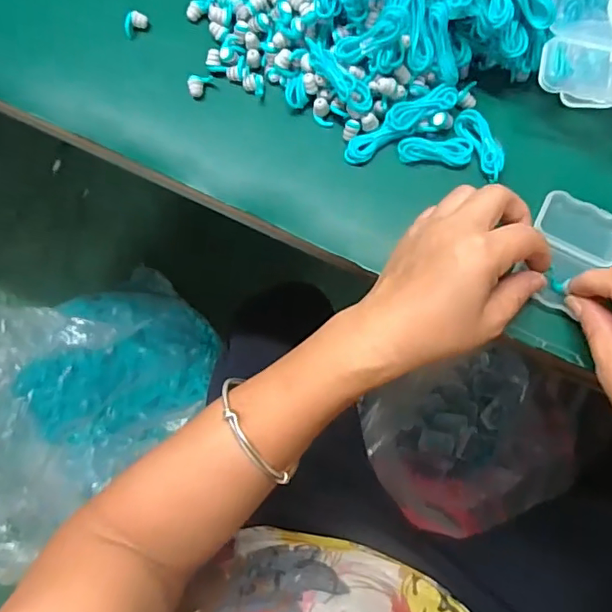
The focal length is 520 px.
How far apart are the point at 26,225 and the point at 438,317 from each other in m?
1.109

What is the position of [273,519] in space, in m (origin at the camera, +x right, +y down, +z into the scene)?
(-0.026, 0.180, 0.456)

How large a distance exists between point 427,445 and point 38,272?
856mm

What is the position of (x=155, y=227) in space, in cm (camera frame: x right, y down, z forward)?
(-32.8, -18.1, 115.1)

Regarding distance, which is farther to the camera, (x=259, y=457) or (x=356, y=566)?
(x=356, y=566)

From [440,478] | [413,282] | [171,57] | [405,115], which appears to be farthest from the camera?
[440,478]

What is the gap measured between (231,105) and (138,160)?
3.07 inches

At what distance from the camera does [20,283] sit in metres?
1.100

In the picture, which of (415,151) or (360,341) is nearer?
(360,341)

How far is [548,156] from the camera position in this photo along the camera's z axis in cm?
37.2

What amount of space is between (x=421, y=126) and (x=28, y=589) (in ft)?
1.151

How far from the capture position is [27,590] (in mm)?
263

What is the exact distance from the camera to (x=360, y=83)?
1.102 feet

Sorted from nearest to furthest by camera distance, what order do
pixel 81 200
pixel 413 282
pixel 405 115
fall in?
pixel 413 282 < pixel 405 115 < pixel 81 200

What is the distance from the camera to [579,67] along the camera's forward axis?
0.335 metres

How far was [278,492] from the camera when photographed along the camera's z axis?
46.5 cm

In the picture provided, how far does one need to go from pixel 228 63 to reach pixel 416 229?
185 mm

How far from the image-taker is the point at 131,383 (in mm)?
902

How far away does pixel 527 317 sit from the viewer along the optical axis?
33.0 centimetres

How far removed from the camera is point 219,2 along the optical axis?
370mm

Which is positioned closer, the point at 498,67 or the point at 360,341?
the point at 360,341

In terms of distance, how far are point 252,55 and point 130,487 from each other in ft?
0.960

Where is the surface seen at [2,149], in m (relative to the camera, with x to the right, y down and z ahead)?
(-0.681, -0.360, 1.177)
